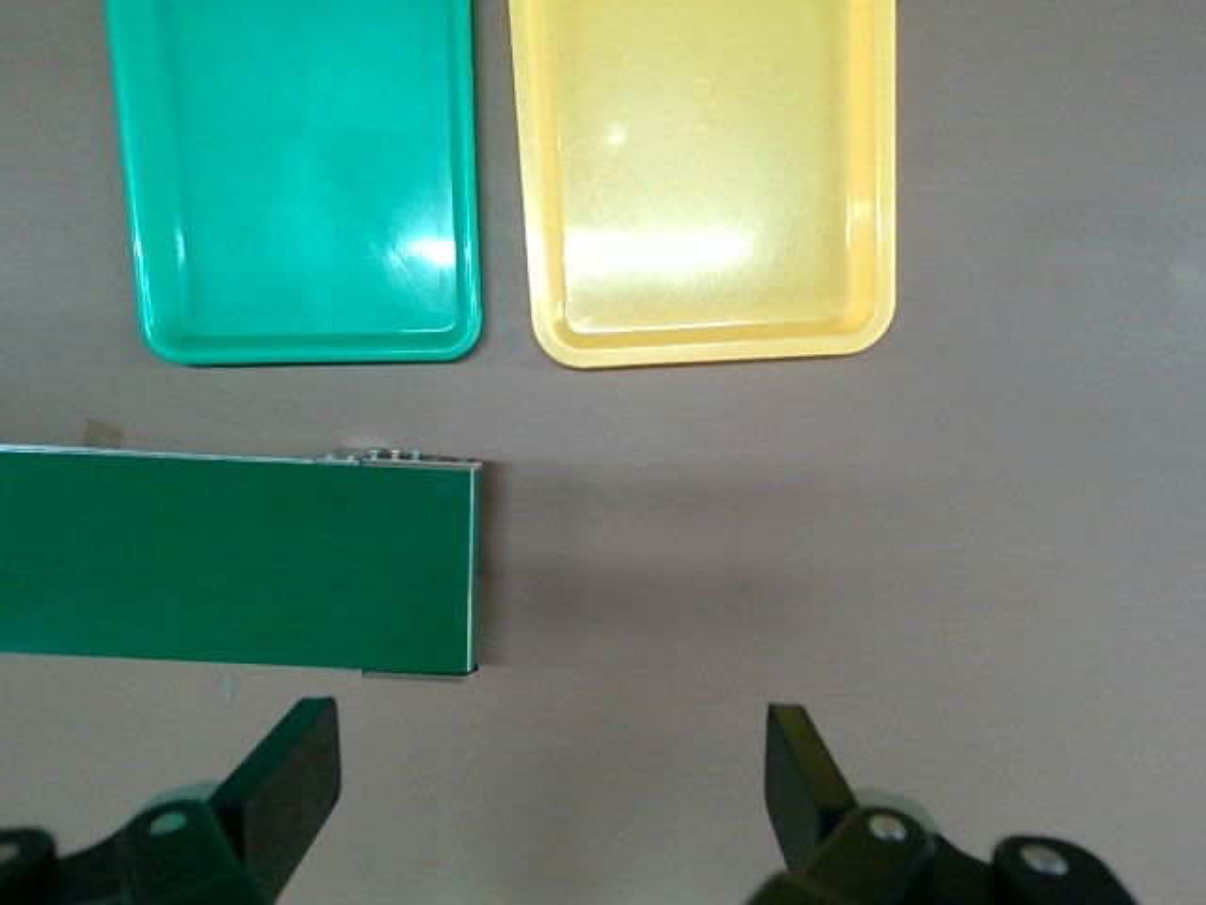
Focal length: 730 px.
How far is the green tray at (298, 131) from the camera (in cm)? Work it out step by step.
True size ≈ 24.9 cm
Edges: (127, 184), (474, 174)
Apparent size = √((474 - 127)² + (184 - 174)²) = 347 px
Depth = focal length · true size / apparent size = 730 · 24.9 / 347 = 52.4 cm
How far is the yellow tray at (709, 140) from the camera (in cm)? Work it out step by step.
True size ≈ 26.5 cm
Edges: (524, 183), (894, 183)
Apparent size = 894 - 524 = 370 px
Depth = focal length · true size / apparent size = 730 · 26.5 / 370 = 52.3 cm
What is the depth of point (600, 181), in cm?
54.0
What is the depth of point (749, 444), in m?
0.567
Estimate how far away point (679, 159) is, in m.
0.537
